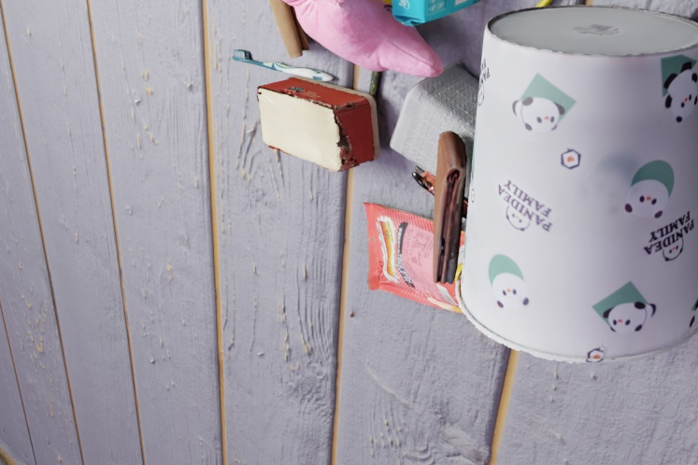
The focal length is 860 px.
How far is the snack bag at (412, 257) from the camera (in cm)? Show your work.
Edges: (365, 203), (460, 312)
True size parallel to the image plane ≈ 17.7 cm
Size in the image = √((460 - 365)² + (312 - 203)²) = 145 px
Distance from the camera = focal length · true size / size in the image = 860 · 17.7 / 145 = 105.0 cm
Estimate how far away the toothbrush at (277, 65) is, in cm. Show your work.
Edges: (232, 53), (336, 81)
True size parallel to the image plane ≈ 13.9 cm
Size in the image = √((336 - 232)² + (81 - 53)²) = 108 px
Distance from the camera = focal length · true size / size in the image = 860 · 13.9 / 108 = 110.7 cm
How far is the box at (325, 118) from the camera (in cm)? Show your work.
Edges: (258, 109), (379, 139)
True size parallel to the image plane ≈ 15.1 cm
Size in the image = √((379 - 258)² + (139 - 109)²) = 125 px
Distance from the camera = focal length · true size / size in the image = 860 · 15.1 / 125 = 103.9 cm
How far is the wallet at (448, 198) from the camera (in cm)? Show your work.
Edges: (454, 132), (441, 283)
True size parallel to the image plane ≈ 14.6 cm
Size in the image = √((454 - 441)² + (283 - 132)²) = 152 px
Distance from the camera = focal length · true size / size in the image = 860 · 14.6 / 152 = 82.6 cm
